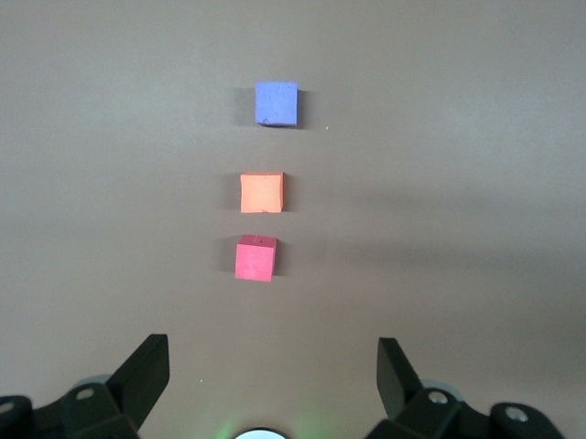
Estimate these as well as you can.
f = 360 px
What's the distance to the pinkish-red cube @ 256,258 from the camera position? Measure in centimetres. Number only. 58
camera to the orange block @ 262,191 distance pls
Measure in centimetres. Number only. 55
I'd like the distance from the camera to the surface at 70,221. Measure in centimetres. Number only. 63
